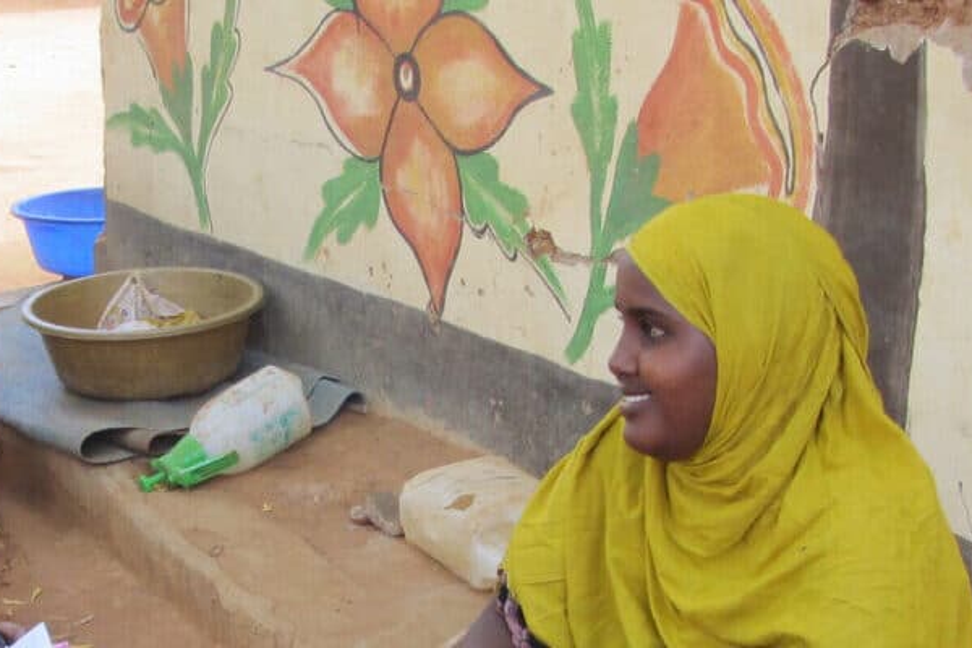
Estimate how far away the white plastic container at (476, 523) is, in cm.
334.6
